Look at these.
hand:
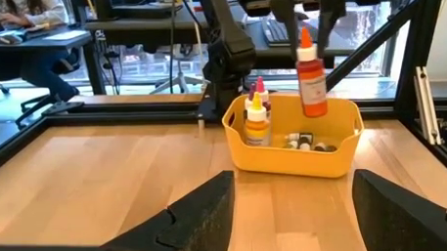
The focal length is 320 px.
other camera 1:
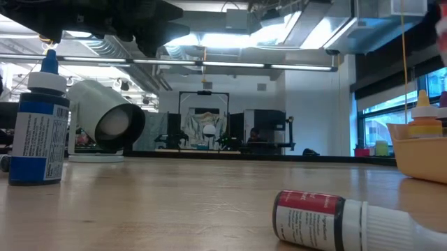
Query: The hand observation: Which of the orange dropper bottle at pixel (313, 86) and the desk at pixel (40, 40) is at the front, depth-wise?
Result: The orange dropper bottle.
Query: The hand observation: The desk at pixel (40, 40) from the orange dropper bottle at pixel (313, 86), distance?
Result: 70.4 inches.
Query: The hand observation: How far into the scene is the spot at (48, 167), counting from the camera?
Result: 21.0 inches.
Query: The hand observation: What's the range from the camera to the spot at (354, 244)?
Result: 13.6 inches.
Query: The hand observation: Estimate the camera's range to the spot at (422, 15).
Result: 20.7 inches.
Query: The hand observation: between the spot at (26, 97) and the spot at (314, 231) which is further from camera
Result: The spot at (26, 97).
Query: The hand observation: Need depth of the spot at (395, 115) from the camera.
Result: 24.5 inches.
